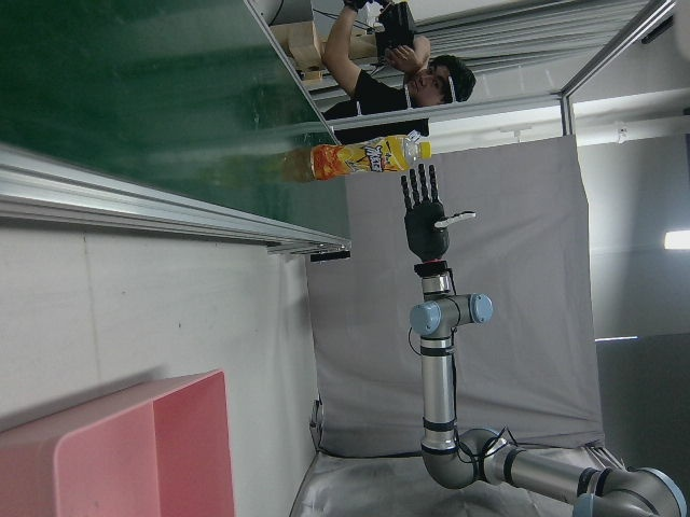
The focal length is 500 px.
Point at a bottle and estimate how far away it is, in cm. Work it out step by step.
Pixel: (394, 153)
Edge pixels: (368, 141), (372, 171)
Apparent size = sqrt((372 - 368)^2 + (171 - 141)^2) = 30 px
Real size: about 5.9 cm
Distance = focal length * real size / apparent size = 500 * 5.9 / 30 = 98.3 cm
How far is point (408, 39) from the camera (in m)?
1.922
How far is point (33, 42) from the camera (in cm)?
22.2
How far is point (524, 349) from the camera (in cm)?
163.4
